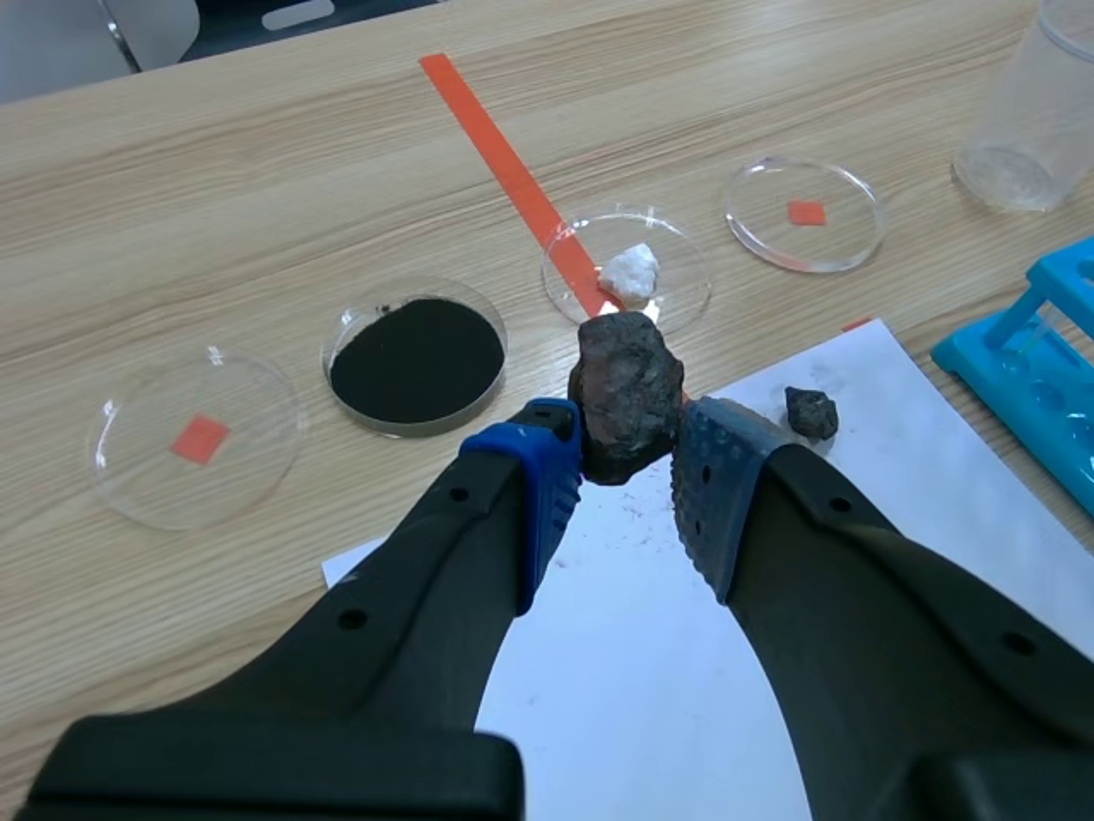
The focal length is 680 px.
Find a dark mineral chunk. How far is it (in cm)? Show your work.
Location: (624, 377)
Opposite edges: (571, 399), (681, 399)
Span in pixels = 681 - 571 = 110 px
Actual span ≈ 2.3 cm
Distance from the camera = focal length * actual span / span in pixels = 680 * 2.3 / 110 = 14.2 cm
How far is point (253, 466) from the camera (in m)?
0.291
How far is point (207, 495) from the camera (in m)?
0.283
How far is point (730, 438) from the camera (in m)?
0.121
